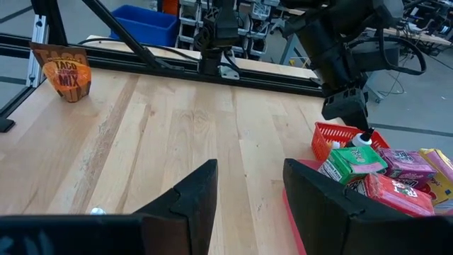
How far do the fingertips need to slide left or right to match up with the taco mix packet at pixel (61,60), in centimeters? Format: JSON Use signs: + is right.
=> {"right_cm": -30.3}
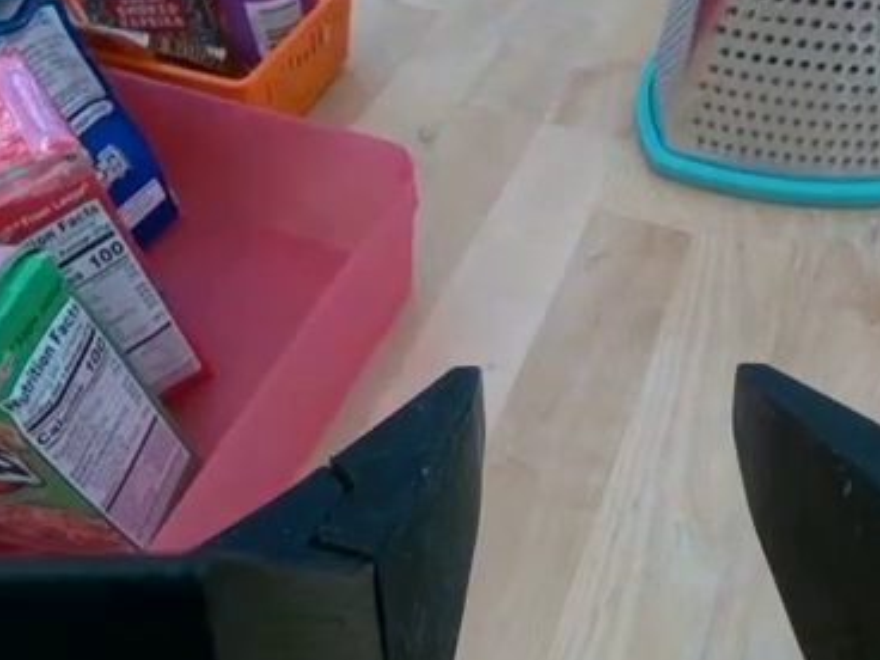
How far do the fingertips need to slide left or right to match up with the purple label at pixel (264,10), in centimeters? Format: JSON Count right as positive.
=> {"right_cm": -14.2}
